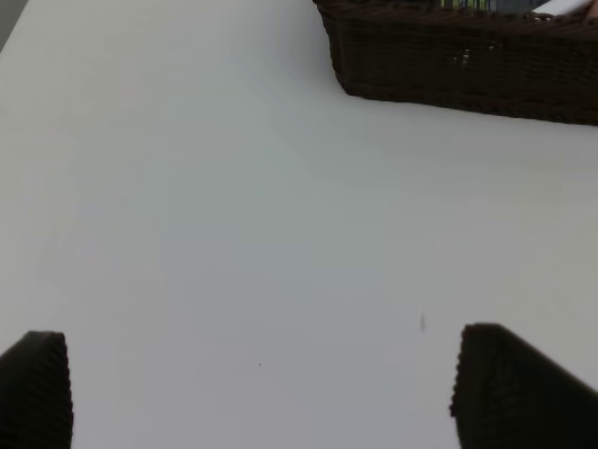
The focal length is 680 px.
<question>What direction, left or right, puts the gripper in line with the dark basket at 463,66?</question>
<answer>right</answer>
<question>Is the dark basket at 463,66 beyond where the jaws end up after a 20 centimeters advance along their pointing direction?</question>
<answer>yes</answer>
